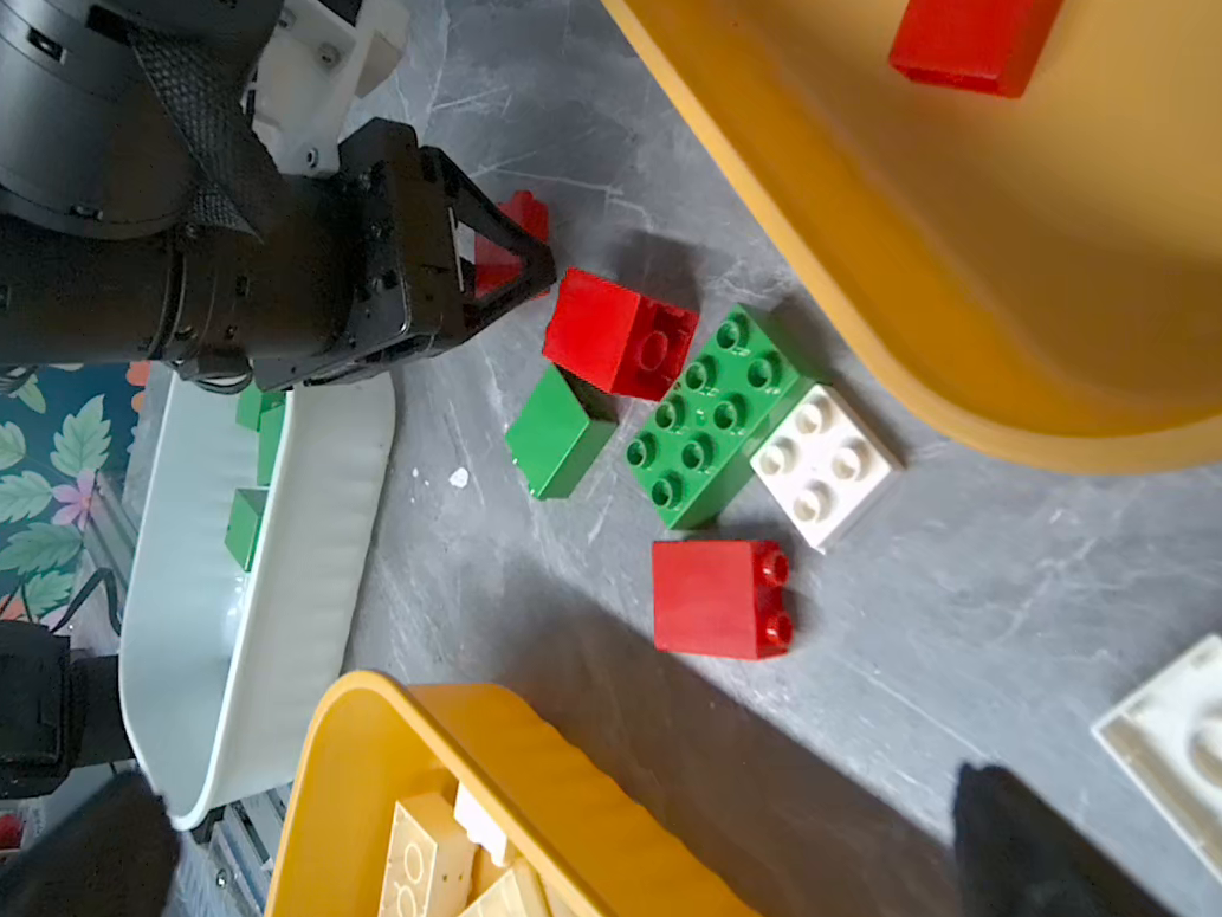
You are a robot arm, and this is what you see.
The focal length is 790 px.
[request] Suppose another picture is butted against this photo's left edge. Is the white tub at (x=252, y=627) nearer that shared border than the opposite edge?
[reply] yes
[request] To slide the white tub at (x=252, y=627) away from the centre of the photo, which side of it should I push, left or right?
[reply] right
